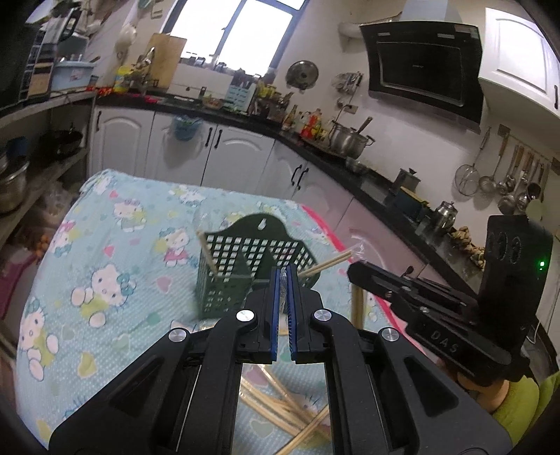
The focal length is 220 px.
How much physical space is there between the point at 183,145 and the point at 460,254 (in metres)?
1.54

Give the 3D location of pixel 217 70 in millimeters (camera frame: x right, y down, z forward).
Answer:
(-523, -1287, 1433)

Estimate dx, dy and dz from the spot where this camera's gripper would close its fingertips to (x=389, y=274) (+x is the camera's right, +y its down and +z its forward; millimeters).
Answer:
(84, 5, 17)

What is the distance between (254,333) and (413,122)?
4.871 feet

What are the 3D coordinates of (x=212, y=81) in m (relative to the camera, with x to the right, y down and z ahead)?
(-0.556, -1.171, 1.441)

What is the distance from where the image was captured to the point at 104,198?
1.355ft

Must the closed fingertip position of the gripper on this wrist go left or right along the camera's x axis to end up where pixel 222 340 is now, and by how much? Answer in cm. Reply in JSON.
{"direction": "left", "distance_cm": 1.9}

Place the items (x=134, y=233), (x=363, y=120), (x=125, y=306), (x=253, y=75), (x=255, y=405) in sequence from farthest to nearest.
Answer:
(x=253, y=75), (x=363, y=120), (x=134, y=233), (x=125, y=306), (x=255, y=405)

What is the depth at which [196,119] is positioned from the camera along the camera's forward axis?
1.11m

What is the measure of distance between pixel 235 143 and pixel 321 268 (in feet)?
3.94

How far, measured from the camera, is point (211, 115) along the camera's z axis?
1.15 metres

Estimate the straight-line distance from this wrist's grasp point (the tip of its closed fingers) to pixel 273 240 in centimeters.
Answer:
22.4

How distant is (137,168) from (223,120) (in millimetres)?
636

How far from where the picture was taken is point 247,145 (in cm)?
134.9

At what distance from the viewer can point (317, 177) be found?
100.4 centimetres

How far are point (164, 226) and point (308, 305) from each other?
0.45m

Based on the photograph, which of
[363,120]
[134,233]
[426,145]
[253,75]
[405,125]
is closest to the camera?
[134,233]

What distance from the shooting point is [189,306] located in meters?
0.31

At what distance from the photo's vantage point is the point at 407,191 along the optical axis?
0.76 metres

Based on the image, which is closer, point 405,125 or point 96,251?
point 96,251

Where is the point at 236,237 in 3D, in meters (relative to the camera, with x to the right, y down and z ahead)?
(-0.065, 0.022, 0.325)

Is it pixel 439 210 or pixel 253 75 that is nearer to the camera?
pixel 439 210

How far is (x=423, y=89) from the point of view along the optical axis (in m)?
0.86

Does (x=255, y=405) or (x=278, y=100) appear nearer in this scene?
(x=255, y=405)

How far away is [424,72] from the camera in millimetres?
793

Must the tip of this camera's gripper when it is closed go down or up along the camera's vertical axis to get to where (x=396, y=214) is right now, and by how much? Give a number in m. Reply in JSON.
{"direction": "up", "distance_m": 0.064}

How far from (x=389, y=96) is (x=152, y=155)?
1.65m
